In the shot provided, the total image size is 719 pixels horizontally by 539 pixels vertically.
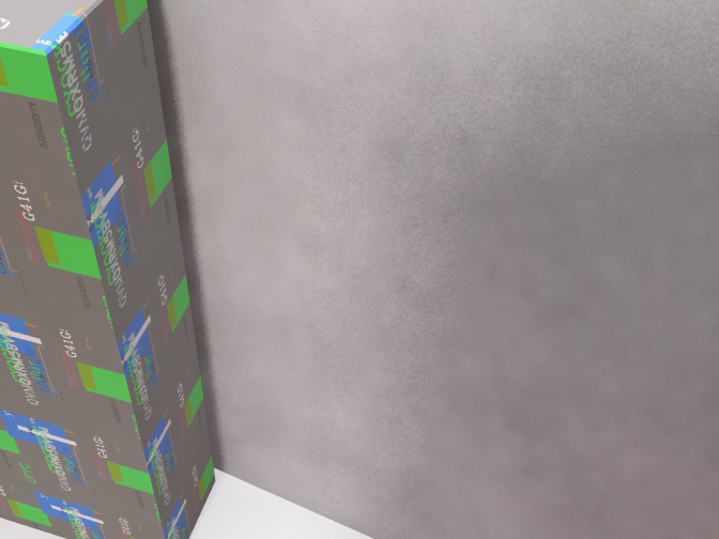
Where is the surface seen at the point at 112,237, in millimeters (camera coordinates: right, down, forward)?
(-79, -10, 271)

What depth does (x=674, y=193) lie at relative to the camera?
0.769ft

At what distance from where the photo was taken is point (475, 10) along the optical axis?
22.3 centimetres

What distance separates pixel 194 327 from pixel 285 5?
0.175m

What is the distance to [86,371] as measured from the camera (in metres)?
0.311

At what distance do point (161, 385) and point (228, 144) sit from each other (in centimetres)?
10.8

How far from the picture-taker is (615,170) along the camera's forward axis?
0.779 feet

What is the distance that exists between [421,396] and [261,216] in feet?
0.319

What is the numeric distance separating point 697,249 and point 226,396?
0.236m

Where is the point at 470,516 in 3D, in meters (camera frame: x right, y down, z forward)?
(0.050, 0.110, 0.384)

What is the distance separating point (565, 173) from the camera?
245mm

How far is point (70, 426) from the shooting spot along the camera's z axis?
34.4 cm

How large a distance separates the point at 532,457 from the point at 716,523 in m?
0.069

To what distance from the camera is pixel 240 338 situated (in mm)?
368

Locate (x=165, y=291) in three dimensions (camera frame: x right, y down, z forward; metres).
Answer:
(-0.074, 0.008, 0.325)

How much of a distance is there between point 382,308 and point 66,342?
0.375 ft

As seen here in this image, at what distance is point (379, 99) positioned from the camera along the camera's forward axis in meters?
0.255

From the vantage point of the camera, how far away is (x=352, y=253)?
304 mm
